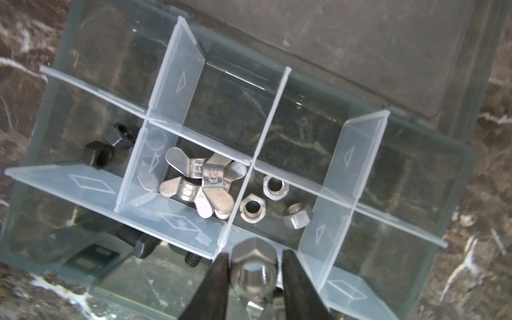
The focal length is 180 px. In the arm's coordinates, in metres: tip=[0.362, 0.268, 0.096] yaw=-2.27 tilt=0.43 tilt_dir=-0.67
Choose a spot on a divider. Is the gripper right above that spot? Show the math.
Divider: pixel (180, 221)
Going straight down, the gripper lands at: (253, 262)
Offset right in the picture: about -0.058 m
Offset up in the picture: about 0.004 m
Picture right, in the arm's axes = (cos(yaw), sin(yaw)) = (cos(-2.27), sin(-2.27)) = (-0.644, -0.765)
Picture up, in the arm's axes = (-sin(yaw), cos(yaw)) = (0.765, -0.644)
Move = offset right * picture right + offset up * picture up = -0.058 * (-0.644, -0.765) + 0.004 * (0.765, -0.644) = (0.040, 0.042) m
Goal = tip + move = (0.362, 0.268) + (0.040, 0.042) = (0.402, 0.310) m
Length of the move = sqrt(0.040^2 + 0.042^2) = 0.058 m
Lined up (within 0.02 m)? 0.058 >= 0.02, so no
